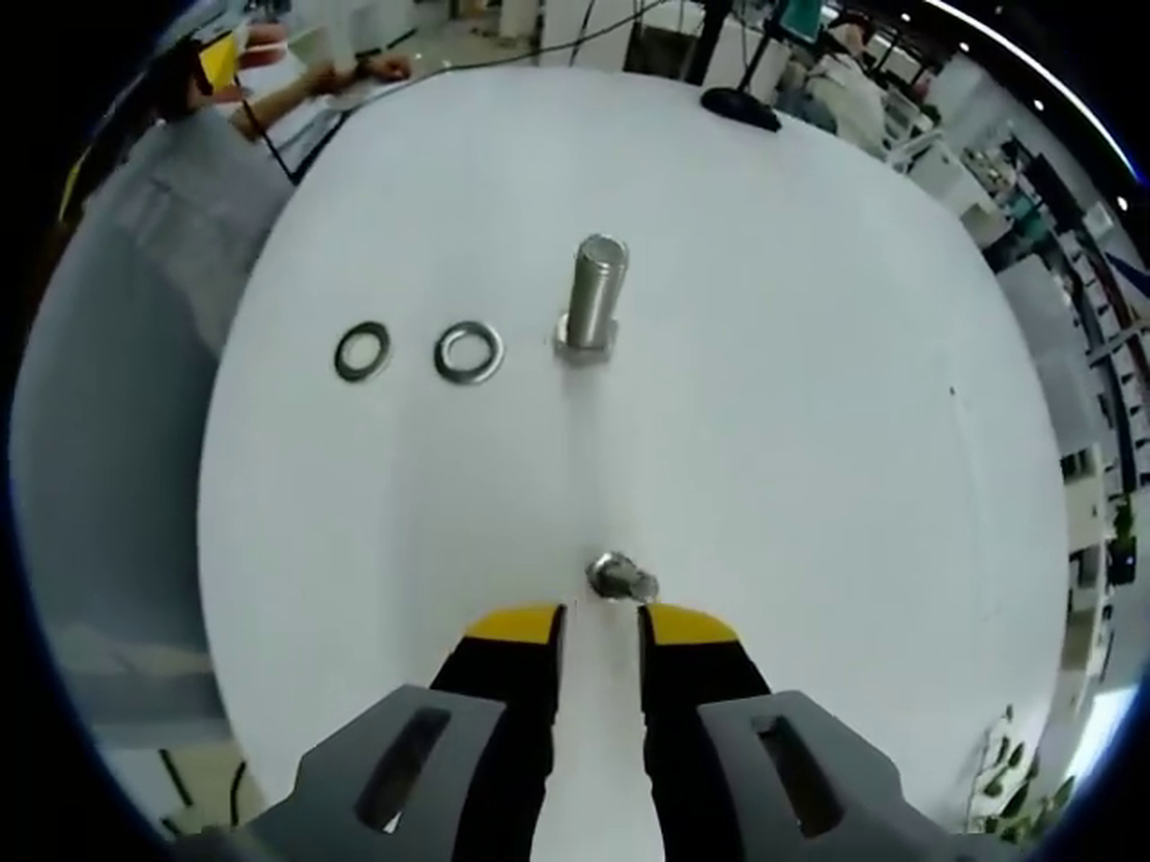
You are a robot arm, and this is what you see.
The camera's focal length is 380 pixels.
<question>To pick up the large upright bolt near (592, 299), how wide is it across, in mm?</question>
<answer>18 mm</answer>
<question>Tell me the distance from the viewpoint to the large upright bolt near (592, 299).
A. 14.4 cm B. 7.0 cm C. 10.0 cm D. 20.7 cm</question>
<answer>A.</answer>
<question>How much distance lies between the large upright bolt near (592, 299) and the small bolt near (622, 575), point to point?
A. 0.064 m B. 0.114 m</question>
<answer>B.</answer>
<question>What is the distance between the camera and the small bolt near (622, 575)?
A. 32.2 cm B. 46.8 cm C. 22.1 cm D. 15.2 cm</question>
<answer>D.</answer>
